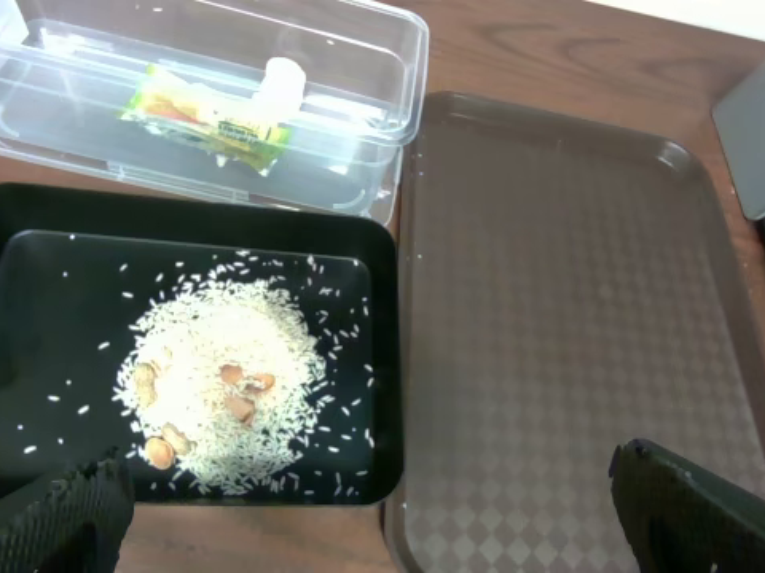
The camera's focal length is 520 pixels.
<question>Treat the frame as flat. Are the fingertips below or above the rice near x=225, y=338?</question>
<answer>below</answer>
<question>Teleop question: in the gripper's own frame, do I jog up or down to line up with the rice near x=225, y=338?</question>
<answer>down</answer>
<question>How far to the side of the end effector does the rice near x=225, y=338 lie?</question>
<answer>left: 9.3 centimetres</answer>
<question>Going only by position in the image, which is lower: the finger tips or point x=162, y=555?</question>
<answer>point x=162, y=555</answer>
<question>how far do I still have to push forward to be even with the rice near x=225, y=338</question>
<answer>~21.7 centimetres</answer>
